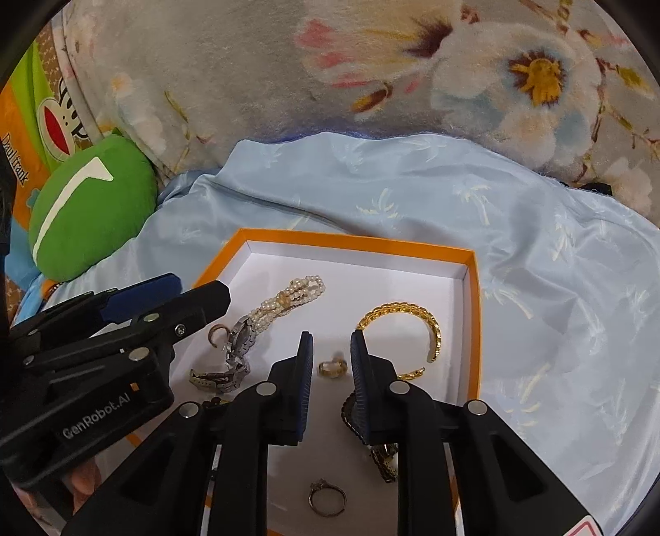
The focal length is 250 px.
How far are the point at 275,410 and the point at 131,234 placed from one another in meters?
0.45

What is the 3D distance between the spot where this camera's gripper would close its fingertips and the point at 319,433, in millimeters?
55

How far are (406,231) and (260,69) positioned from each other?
10.16 inches

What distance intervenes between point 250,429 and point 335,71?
1.011 feet

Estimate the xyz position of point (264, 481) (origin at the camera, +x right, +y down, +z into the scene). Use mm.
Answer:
(-16, 47, 44)

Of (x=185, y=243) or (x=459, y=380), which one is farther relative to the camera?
(x=185, y=243)

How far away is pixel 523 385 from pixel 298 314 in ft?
0.55

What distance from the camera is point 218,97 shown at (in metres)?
0.26

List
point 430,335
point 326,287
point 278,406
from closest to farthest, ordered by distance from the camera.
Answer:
point 278,406
point 430,335
point 326,287

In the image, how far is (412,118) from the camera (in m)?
0.24

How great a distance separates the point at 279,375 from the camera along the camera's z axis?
8.7 centimetres

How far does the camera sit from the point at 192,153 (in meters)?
0.35

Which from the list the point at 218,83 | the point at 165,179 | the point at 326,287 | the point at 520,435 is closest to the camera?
the point at 520,435

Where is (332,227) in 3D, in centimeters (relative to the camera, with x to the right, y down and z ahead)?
(0.0, -4.6, 23.2)

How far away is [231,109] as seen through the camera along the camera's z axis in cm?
27.5

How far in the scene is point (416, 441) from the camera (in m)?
0.05

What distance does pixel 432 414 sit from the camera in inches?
2.46

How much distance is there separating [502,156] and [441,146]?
0.07 metres

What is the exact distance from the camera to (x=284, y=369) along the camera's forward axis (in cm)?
9.1

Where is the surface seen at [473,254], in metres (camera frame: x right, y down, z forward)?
(0.102, -0.017, 0.163)

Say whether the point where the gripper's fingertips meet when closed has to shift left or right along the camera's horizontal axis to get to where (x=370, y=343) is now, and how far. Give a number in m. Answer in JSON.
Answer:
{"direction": "right", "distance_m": 0.024}

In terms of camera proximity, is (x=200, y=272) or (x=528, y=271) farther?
(x=200, y=272)

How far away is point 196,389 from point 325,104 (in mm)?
317

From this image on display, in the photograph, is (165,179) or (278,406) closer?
(278,406)

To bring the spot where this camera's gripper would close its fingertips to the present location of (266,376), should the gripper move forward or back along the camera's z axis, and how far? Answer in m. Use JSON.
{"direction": "forward", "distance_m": 0.030}

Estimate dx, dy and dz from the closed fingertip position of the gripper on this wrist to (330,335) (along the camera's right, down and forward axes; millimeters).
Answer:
(-2, 3, 45)

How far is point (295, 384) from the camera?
0.265ft
